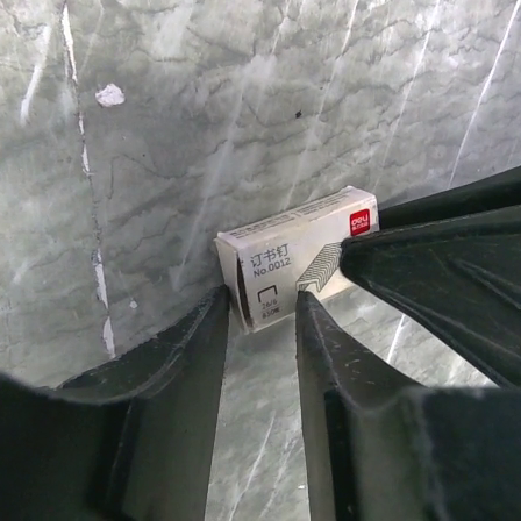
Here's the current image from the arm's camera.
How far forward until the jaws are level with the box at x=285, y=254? 9 millimetres.
